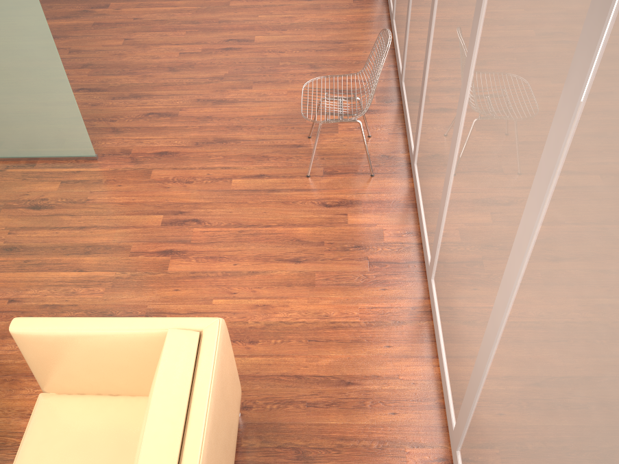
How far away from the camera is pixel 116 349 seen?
2.41m

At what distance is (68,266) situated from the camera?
3701 millimetres

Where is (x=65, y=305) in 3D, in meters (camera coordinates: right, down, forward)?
(-1.42, 0.43, 3.48)

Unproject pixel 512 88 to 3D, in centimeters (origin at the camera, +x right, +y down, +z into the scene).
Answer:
(63, -44, 193)

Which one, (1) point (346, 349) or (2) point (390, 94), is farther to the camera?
(2) point (390, 94)

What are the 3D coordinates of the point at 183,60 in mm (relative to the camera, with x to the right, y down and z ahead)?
(-1103, -1490, 5419)

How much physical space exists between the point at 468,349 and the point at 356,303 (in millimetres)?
1034

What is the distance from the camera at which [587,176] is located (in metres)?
1.35

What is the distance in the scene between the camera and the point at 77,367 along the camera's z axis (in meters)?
2.49

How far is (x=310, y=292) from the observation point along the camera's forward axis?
349 cm

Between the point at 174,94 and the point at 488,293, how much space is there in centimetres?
361

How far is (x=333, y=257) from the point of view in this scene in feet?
12.1

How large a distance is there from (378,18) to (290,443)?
4324 mm

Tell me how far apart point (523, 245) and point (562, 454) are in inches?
23.3

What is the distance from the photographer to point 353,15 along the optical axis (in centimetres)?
591

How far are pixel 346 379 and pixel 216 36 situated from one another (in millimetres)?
3803

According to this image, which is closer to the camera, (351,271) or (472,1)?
(472,1)

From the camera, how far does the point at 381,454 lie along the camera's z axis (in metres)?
2.77

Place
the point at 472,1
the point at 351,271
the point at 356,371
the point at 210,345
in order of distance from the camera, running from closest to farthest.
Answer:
the point at 210,345 → the point at 472,1 → the point at 356,371 → the point at 351,271

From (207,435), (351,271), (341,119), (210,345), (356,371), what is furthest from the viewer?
(341,119)

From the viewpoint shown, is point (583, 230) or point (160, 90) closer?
point (583, 230)

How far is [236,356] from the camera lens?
3.19 meters

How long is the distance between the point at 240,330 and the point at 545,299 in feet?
6.66
